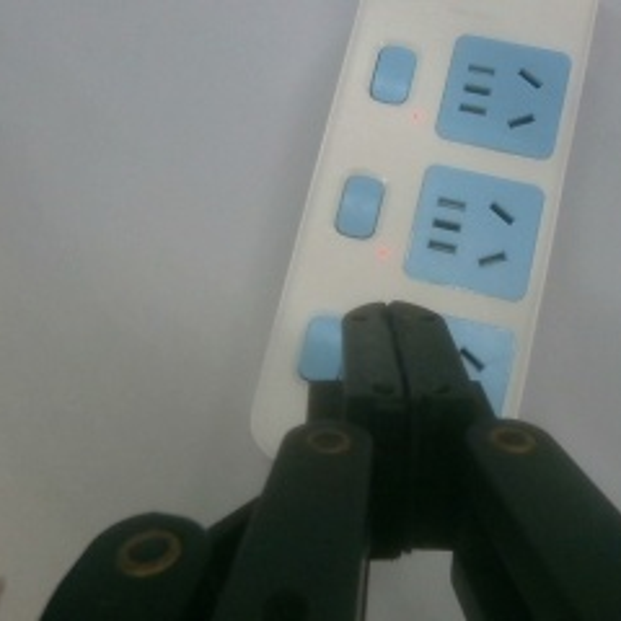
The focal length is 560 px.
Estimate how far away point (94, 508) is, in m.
0.181
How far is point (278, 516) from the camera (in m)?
0.061
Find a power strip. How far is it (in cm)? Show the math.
Position in the image: (433, 208)
Edge pixels: (308, 203), (550, 250)
Size in the image = sqrt((550 - 308)**2 + (250 - 203)**2) = 247 px
Physical size ~ 7.0 cm
Depth = focal length * physical size / size in the image = 560 * 7.0 / 247 = 15.9 cm
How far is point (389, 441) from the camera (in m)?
0.083
